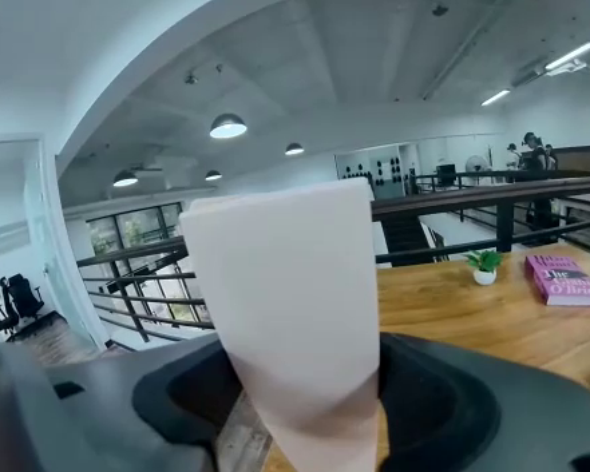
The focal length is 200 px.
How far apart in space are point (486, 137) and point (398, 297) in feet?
24.109

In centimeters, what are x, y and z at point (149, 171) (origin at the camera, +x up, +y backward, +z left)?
(143.3, -398.7, 333.2)

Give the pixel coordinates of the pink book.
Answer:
(565, 277)

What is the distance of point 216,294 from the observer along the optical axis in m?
0.064

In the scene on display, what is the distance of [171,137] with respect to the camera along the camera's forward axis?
14.281ft

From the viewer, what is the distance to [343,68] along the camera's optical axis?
11.120 feet

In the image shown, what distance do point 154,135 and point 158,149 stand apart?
0.709m

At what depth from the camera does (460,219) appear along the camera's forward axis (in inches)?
120.81

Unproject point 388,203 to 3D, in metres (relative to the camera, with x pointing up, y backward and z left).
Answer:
(0.120, -0.698, -0.348)

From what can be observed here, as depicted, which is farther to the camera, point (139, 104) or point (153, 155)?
point (153, 155)

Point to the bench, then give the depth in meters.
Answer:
(488,322), 0.296 meters

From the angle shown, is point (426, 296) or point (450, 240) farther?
point (450, 240)

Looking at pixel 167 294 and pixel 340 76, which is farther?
pixel 167 294

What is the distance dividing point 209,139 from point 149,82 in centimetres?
299.6

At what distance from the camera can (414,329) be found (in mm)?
364

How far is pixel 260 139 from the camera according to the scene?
6.179 metres

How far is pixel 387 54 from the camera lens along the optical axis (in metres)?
2.856

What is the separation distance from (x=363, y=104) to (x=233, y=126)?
4.414 metres

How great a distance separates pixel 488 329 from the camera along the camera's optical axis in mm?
282
